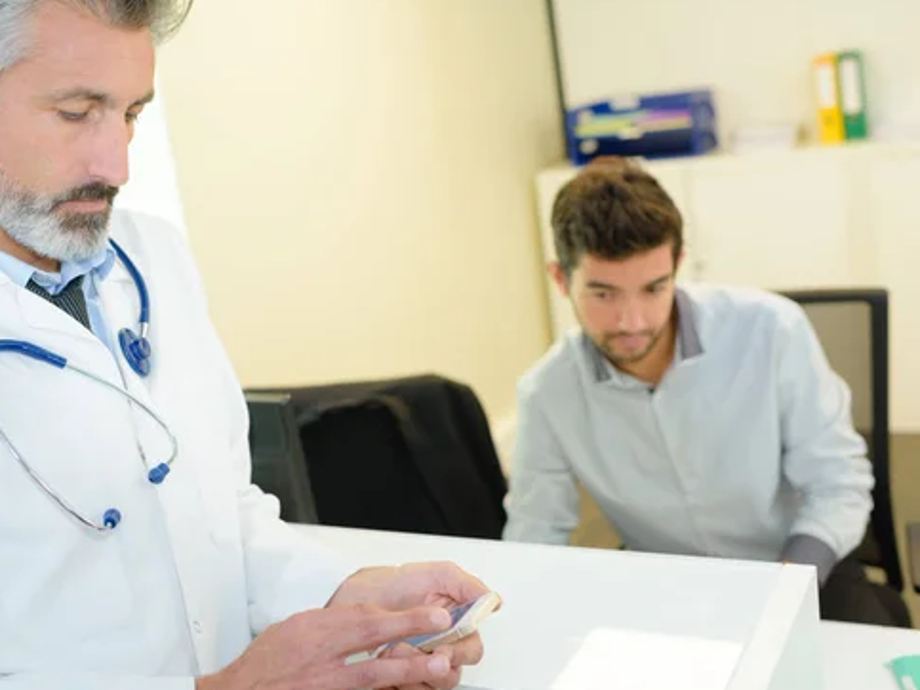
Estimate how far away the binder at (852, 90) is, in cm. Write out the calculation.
Opposite edges: (849, 50), (856, 139)
Physical size ≈ 28.4 cm
Size in the image = √((856 - 849)² + (139 - 50)²) = 89 px
Focal length ≈ 1280 px
Depth = focal length × physical size / size in the image = 1280 × 28.4 / 89 = 408.4 cm
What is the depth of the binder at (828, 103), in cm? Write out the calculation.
Opposite edges: (824, 53), (832, 143)
Physical size ≈ 28.7 cm
Size in the image = √((832 - 824)² + (143 - 53)²) = 90 px
Depth = focal length × physical size / size in the image = 1280 × 28.7 / 90 = 408.2 cm
